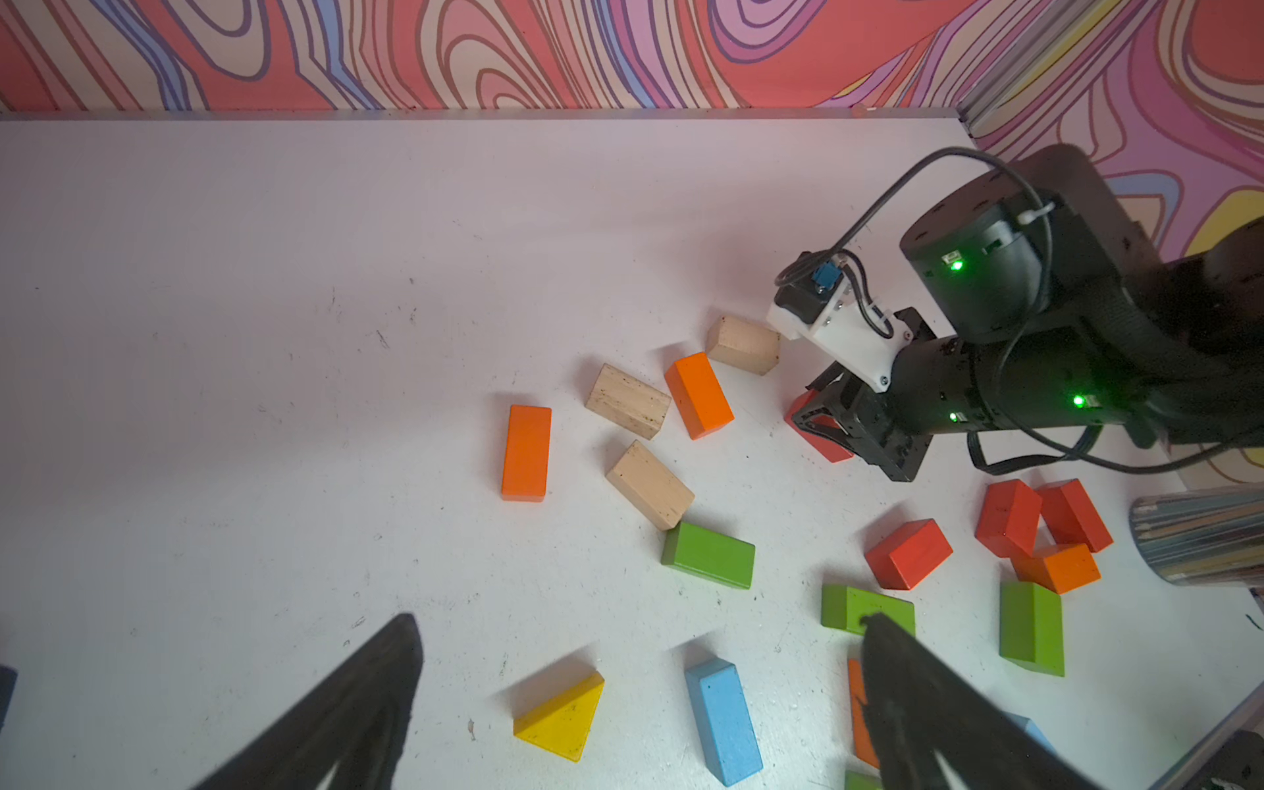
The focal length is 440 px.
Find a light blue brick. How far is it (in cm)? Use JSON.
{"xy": [731, 750], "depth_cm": 27.8}
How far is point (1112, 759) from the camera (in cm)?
36.7
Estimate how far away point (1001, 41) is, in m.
0.608
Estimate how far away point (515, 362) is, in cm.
35.6
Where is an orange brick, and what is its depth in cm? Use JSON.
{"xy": [1060, 569], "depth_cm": 38.5}
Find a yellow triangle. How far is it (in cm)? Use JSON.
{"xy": [555, 725], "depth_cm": 26.0}
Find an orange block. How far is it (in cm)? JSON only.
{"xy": [700, 399], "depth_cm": 35.9}
